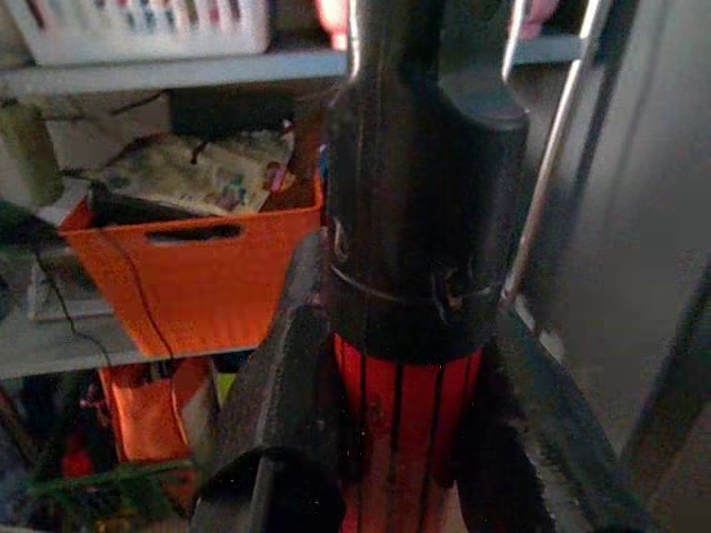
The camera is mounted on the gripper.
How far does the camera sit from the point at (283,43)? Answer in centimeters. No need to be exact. 46 cm
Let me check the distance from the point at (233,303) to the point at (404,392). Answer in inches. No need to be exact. 20 in
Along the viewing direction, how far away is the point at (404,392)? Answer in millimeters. 60 mm
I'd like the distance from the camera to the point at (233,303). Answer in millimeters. 545 mm
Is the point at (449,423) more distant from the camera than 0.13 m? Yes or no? no
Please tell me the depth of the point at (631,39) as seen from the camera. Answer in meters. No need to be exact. 0.45 m
